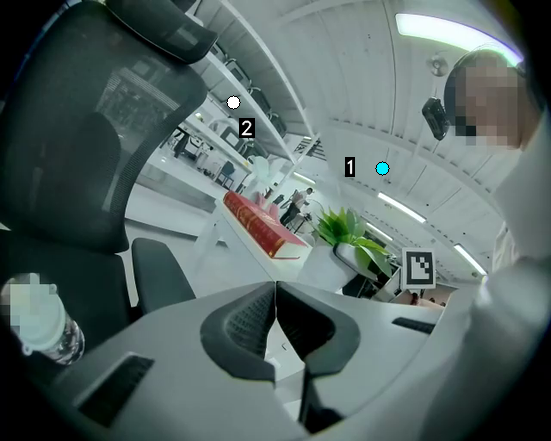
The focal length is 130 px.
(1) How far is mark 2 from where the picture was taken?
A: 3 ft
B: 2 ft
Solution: A: 3 ft
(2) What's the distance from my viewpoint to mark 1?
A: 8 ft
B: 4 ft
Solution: A: 8 ft
